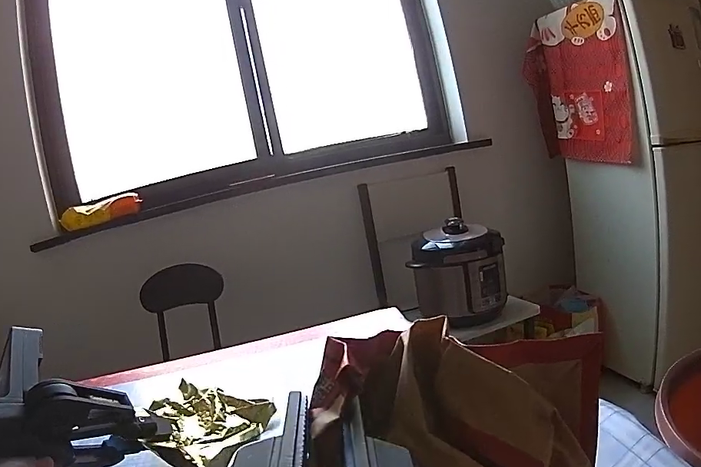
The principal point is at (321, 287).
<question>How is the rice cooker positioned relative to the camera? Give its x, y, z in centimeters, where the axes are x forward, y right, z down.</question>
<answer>122.6, 36.7, -6.4</answer>
